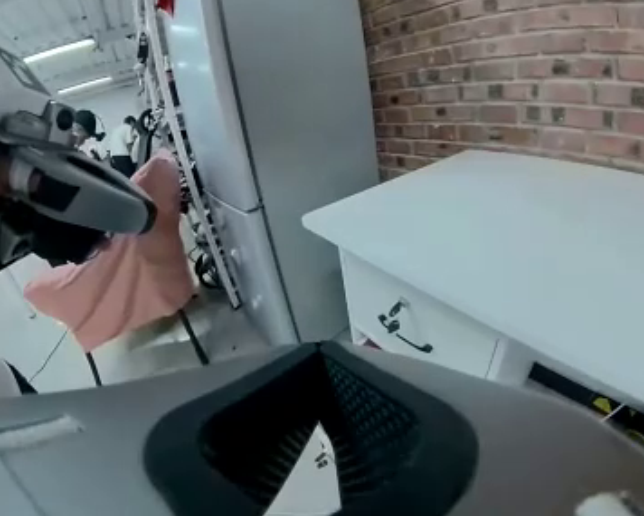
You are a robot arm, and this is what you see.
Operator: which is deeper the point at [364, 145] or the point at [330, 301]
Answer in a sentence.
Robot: In terms of distance to the camera, between the point at [364, 145] and the point at [330, 301] the larger belongs to the point at [330, 301].
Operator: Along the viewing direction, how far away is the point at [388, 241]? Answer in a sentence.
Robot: The distance from the camera to the point at [388, 241] is 15.1 inches.
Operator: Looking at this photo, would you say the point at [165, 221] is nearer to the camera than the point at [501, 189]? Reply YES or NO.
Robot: NO
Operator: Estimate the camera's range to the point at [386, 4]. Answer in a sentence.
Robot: The z-distance from the camera to the point at [386, 4] is 26.8 inches.
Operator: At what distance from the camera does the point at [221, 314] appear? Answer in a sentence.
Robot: The camera is separated from the point at [221, 314] by 57.4 inches.
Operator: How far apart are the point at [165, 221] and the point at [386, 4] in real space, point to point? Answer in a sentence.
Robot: Taking depth into account, the point at [165, 221] and the point at [386, 4] are 44.5 inches apart.
